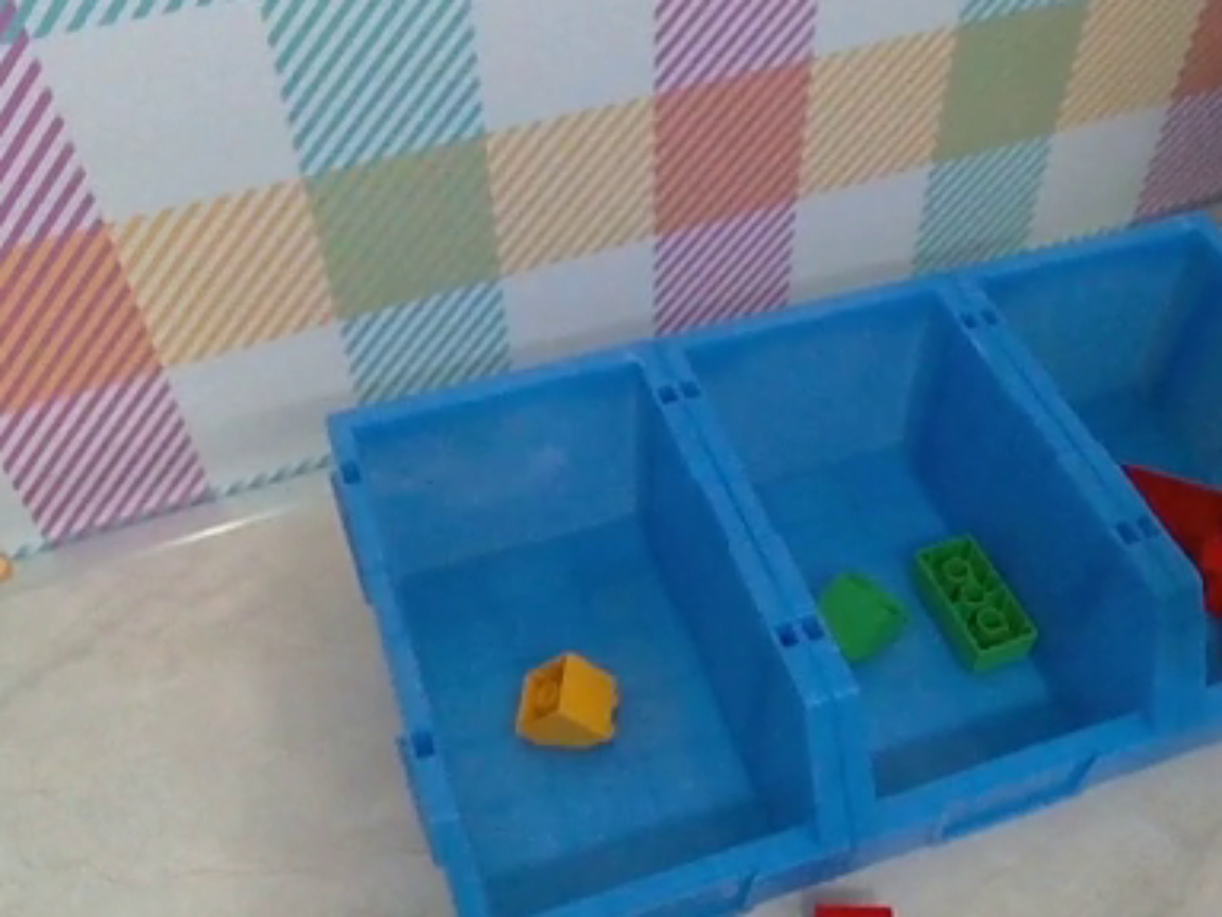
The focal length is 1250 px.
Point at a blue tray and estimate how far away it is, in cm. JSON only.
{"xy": [647, 507], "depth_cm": 62.4}
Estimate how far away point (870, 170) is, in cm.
71.4
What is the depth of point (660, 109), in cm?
62.5
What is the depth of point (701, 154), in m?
0.656
